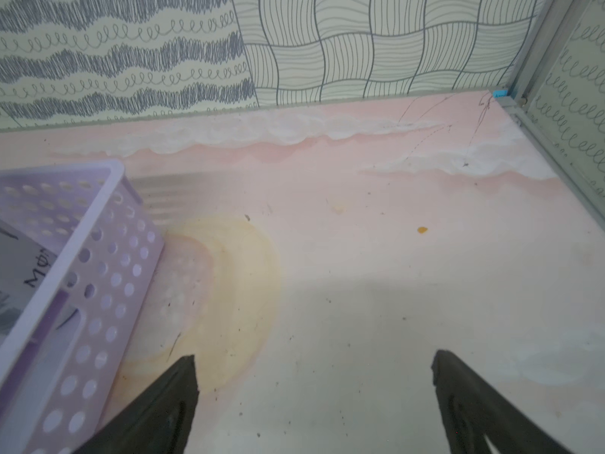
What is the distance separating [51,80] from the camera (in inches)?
15.44

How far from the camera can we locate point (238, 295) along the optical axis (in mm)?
210

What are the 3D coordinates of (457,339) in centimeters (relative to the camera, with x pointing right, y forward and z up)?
(10.7, 17.1, -7.2)

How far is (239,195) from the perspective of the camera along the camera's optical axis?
0.907ft

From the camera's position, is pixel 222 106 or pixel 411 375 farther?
pixel 222 106

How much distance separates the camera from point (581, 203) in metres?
0.220

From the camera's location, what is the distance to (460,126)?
30.1 centimetres

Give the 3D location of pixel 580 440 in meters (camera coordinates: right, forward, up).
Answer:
(0.153, 0.136, -0.110)

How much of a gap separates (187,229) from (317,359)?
170 millimetres

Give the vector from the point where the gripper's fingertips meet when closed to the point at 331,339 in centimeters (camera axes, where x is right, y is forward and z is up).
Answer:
(1.6, 8.6, -2.6)

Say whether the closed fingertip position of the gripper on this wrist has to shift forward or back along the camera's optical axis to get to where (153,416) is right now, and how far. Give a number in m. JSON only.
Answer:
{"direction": "back", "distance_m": 0.022}

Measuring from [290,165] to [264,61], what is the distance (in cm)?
17.1

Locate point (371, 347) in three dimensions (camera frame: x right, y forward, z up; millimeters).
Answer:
(48, 175, -77)

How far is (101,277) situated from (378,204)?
226mm

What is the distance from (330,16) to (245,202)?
251 mm

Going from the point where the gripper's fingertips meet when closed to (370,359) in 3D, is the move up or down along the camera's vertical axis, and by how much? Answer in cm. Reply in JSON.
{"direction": "down", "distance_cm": 3.5}

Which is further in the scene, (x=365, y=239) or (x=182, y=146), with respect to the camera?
(x=182, y=146)

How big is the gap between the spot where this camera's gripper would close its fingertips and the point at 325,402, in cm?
8.5

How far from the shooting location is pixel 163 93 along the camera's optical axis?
40.1 centimetres

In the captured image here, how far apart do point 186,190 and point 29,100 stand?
1.181ft

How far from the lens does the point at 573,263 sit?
190 millimetres

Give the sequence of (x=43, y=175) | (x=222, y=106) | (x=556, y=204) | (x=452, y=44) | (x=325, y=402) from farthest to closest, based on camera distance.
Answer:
(x=222, y=106) > (x=452, y=44) > (x=556, y=204) > (x=43, y=175) > (x=325, y=402)

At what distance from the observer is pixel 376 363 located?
0.556ft

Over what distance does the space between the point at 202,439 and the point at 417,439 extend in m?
0.127

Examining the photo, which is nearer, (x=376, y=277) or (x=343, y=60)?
(x=376, y=277)

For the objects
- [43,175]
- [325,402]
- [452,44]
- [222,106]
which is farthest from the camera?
[222,106]

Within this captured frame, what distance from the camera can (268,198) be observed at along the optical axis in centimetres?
26.9
